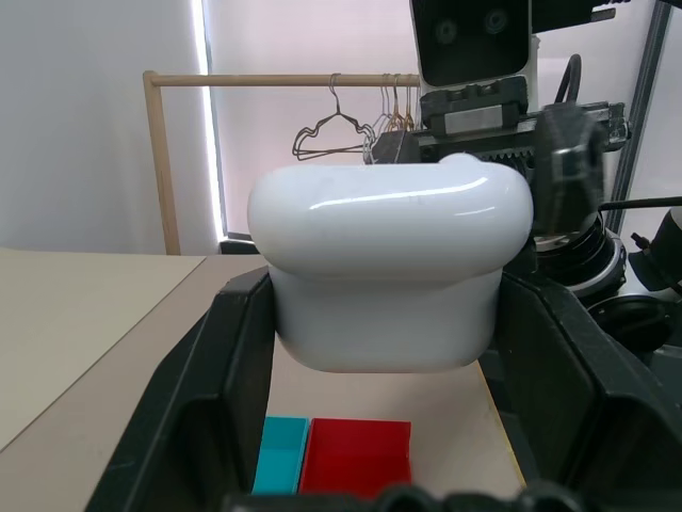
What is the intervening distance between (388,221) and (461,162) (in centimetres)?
2.0

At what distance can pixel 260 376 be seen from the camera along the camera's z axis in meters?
0.081

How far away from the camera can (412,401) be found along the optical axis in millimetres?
362

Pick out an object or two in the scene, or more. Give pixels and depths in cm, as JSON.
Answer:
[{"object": "white case", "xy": [389, 268], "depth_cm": 7.8}]

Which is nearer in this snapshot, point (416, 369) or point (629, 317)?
point (416, 369)

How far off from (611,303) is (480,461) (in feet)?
0.471

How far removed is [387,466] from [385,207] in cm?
26.6

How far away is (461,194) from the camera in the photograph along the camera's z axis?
0.243 feet

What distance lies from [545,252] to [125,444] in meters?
0.274

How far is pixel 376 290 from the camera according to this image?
0.087 metres

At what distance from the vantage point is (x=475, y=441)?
0.318m

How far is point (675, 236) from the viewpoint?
0.268m

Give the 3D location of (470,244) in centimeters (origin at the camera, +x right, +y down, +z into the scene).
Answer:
(2.3, -0.2, 7.4)

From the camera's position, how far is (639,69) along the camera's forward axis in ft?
3.412

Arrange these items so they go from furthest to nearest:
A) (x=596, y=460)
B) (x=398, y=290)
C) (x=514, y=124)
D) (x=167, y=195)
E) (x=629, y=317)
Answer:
1. (x=167, y=195)
2. (x=629, y=317)
3. (x=514, y=124)
4. (x=398, y=290)
5. (x=596, y=460)

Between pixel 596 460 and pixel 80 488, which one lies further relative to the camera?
pixel 80 488

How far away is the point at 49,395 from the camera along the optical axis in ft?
1.223

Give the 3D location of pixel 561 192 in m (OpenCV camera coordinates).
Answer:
(0.044, -0.013, 0.083)
